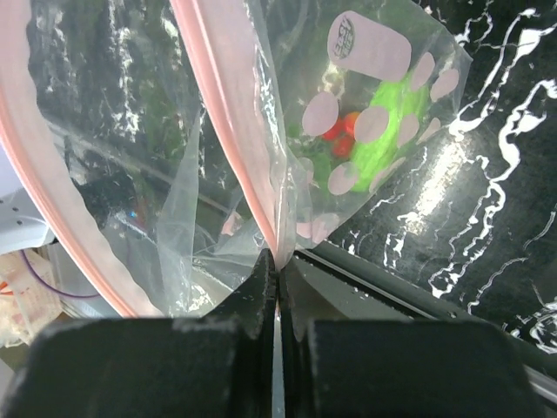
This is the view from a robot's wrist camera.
<question>Depth to the spot at (488, 310), please. (Unit: meters) A rough figure will do.</question>
<answer>0.36</answer>
<question>Is it the case that the spot at (451, 275) is closer to the camera than the spot at (309, 256)? Write 1 for yes and 0 for no.</question>
<answer>1</answer>
<question>If I'm looking through this camera, how far away is the spot at (418, 203)? (Unit: meters) A rough figure will do.</question>
<answer>0.35</answer>
<question>how far away is the spot at (488, 83) from the camera in this shot
(Unit: meters) A rough figure will do.</question>
<answer>0.28</answer>
<question>Would you say the spot at (25, 313) or the spot at (431, 247) is farther from the camera?</question>
<answer>spot at (25, 313)</answer>
<question>How far apart, point to point, are the spot at (488, 310) and the spot at (488, 83)? (Unit: meters) A rough figure will do.</question>
<answer>0.23</answer>
